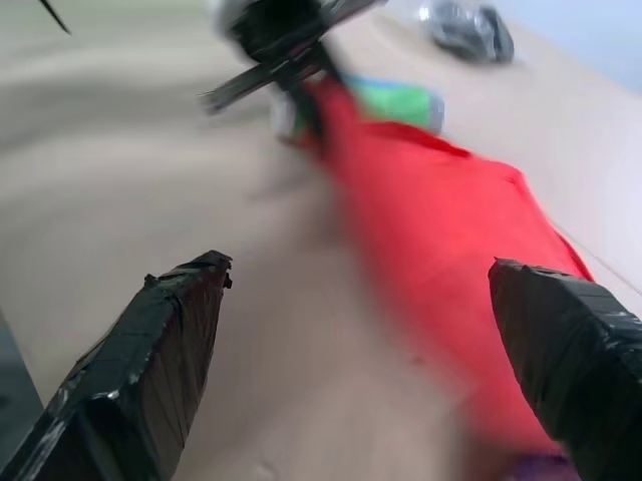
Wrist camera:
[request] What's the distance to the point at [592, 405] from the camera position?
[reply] 6.4 centimetres.
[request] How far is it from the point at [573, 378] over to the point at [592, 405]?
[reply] 0.6 centimetres.
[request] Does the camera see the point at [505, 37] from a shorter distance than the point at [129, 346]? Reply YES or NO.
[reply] NO.
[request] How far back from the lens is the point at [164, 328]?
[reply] 6.4 centimetres.
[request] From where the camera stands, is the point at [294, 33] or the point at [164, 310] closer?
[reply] The point at [164, 310].
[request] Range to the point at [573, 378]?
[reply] 6.9 centimetres.
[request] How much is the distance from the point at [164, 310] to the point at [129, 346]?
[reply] 0.9 centimetres.
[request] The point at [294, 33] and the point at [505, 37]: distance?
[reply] 38.9 centimetres.
